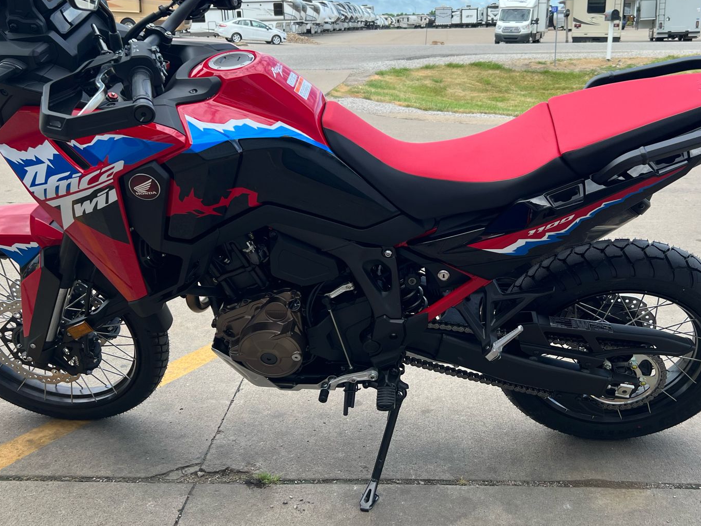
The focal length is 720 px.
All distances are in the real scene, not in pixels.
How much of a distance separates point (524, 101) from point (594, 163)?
1231 centimetres

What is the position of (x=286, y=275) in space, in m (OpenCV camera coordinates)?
(-0.20, 0.04, 2.32)

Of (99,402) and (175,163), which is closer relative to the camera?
(175,163)

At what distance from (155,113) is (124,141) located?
0.19m

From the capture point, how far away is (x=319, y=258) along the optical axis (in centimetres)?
228

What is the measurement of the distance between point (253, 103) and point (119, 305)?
3.19ft

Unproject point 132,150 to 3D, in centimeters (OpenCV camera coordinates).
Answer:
(-63, -33, 209)

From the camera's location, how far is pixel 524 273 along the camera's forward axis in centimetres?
244

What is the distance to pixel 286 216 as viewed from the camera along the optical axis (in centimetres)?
221

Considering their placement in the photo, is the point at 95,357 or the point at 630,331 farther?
the point at 95,357

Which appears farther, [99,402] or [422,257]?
[99,402]

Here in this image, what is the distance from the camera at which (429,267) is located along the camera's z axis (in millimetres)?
2328

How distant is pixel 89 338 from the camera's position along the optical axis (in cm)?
284

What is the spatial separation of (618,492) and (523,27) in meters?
31.4

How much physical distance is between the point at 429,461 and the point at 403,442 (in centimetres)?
16

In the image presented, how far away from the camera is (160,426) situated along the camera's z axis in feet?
9.90

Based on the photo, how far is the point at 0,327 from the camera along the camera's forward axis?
2952 millimetres

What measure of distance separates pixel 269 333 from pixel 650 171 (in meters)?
1.29

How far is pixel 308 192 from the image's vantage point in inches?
85.7

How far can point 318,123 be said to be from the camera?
218cm

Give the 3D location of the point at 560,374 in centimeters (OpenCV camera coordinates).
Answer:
(72, 38, 244)
